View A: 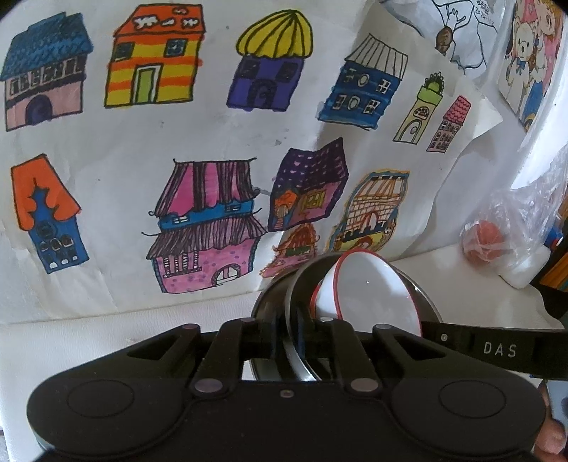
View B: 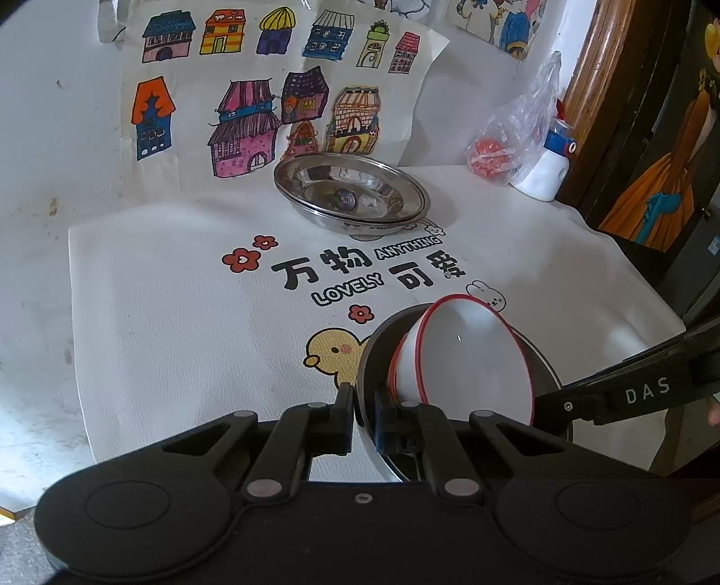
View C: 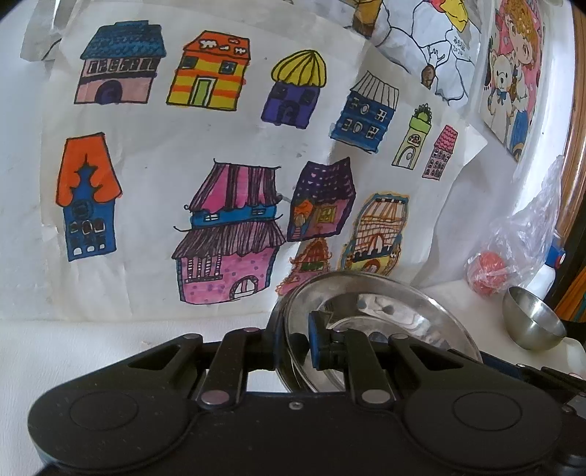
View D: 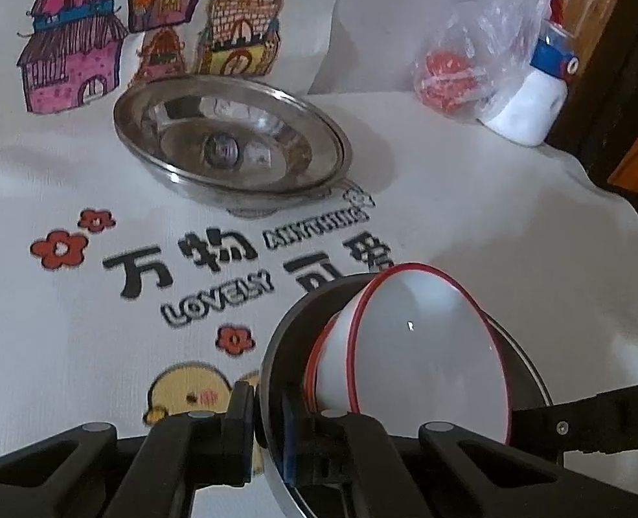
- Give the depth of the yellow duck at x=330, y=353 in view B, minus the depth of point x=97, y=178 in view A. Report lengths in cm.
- 11.5 centimeters
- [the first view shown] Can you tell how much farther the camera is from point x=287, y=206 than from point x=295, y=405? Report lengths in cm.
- about 11.9 centimeters
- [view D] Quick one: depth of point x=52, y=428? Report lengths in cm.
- about 16.5 centimeters
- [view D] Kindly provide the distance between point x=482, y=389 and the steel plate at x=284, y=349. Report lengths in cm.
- about 8.2 centimeters
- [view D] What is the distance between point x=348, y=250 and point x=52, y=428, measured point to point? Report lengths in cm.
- about 20.2 centimeters
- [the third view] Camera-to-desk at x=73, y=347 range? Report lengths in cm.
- about 13.2 centimeters
